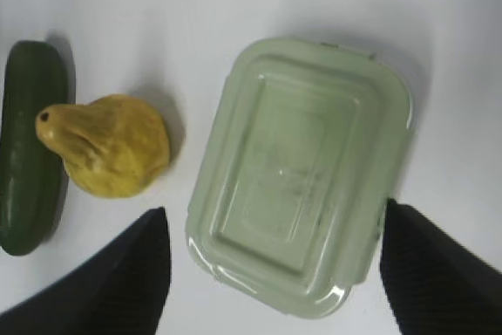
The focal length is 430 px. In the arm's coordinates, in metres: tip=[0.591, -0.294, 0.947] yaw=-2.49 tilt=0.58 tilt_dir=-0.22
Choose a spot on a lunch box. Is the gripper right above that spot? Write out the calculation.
Lunch box: pixel (296, 171)
Where the gripper would land: (347, 199)
Error right in the image: about -0.026 m
Error up in the image: about 0.014 m
Image right, in the arm's axes = (cos(yaw), sin(yaw)) = (cos(-2.49), sin(-2.49)) = (-0.795, -0.606)
Image up, in the arm's axes = (-sin(yaw), cos(yaw)) = (0.606, -0.795)
Move = error right * image right + error up * image up = -0.026 * (-0.795, -0.606) + 0.014 * (0.606, -0.795) = (0.029, 0.005) m
Goal = tip + move = (0.591, -0.294) + (0.029, 0.005) = (0.620, -0.289) m
Distance to move = sqrt(0.029^2 + 0.005^2) = 0.029 m
Lined up (within 0.02 m)? 0.029 >= 0.02, so no
